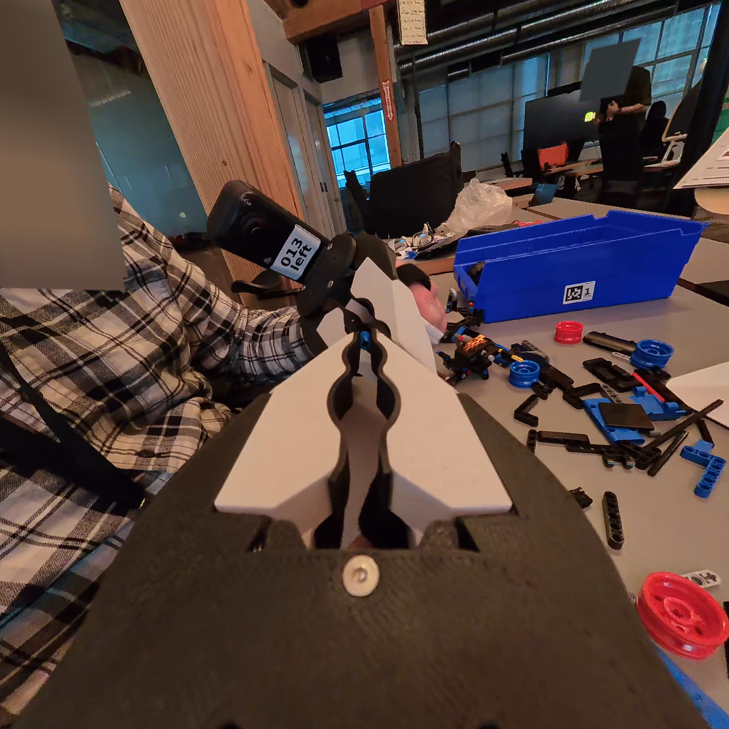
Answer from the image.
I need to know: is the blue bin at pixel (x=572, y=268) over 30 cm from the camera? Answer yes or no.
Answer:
Yes.
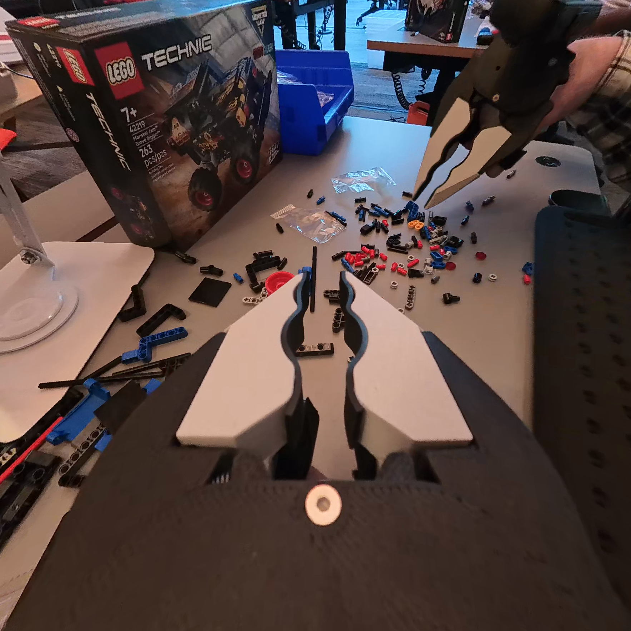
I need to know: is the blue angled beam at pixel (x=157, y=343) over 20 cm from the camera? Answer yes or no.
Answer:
Yes.
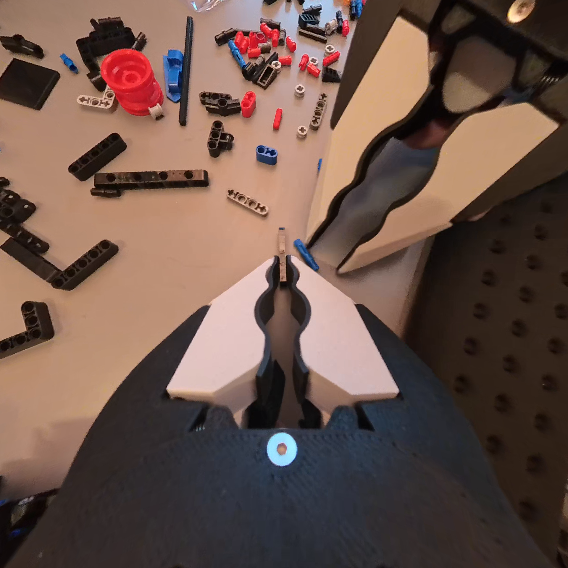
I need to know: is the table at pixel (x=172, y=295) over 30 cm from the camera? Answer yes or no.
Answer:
No.
